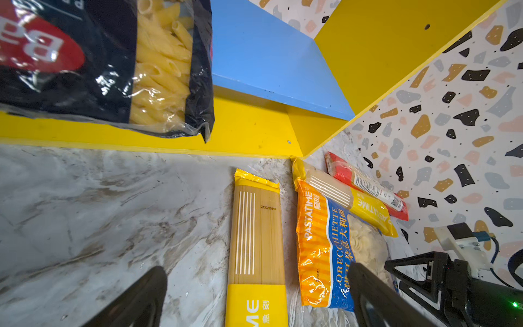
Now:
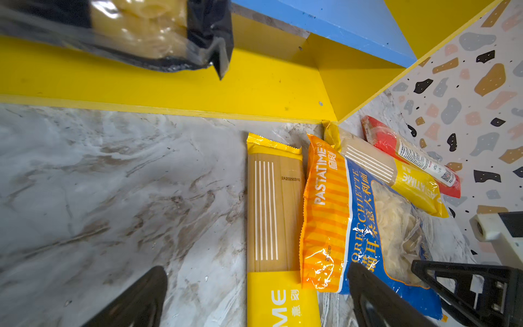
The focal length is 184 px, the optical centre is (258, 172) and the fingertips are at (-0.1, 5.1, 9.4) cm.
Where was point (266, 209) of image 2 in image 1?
[247, 232]
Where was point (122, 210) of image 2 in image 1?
[116, 234]
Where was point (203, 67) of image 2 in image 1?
[194, 135]
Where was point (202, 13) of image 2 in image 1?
[195, 105]
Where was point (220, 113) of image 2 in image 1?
[204, 151]
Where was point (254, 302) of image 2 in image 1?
[231, 309]
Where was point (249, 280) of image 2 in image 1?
[229, 291]
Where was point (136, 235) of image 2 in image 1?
[127, 256]
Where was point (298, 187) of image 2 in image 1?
[276, 215]
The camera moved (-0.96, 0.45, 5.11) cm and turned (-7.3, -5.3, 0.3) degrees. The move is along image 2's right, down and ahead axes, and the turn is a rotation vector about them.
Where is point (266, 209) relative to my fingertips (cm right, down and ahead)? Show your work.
Match in image 1: (247, 232)
Lens distortion: small
With the camera's turn undone = (247, 232) rotated by (7.3, 5.3, -0.3) degrees = (264, 207)
Disparity in x = 264 - 266 = -2 px, too small to triangulate
Depth by eye ≈ 22.1 cm
Right of the camera ≈ 1.0 cm
Down from the camera ≈ 4.2 cm
From the fingertips = (right, down, depth) - fingertips = (1.0, 4.2, 22.1) - (-0.1, 5.1, 9.4) = (1.1, -0.9, 12.7) cm
Between the fingers? no
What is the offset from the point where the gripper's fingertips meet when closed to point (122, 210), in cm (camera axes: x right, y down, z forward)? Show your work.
Match in image 1: (116, 234)
Lens distortion: small
With the camera's turn undone = (116, 234) rotated by (7.3, 5.3, -0.3) degrees = (146, 207)
Disparity in x = 146 - 122 = 24 px
Pixels from centre = 146 - 258 = -112 px
Depth = (focal length · move right - pixels from centre · move ahead) / disparity = (184 · (-0.96) - (-112) · 5.11) / 24 = (-176.64 - (-572.32)) / 24 = 395.68 / 24 = 16.5 cm
Right of the camera ≈ -12.2 cm
Down from the camera ≈ 3.2 cm
From the fingertips = (right, down, depth) - fingertips = (-12.2, 3.2, 16.5) - (-0.1, 5.1, 9.4) = (-12.1, -1.9, 7.1) cm
Between the fingers? no
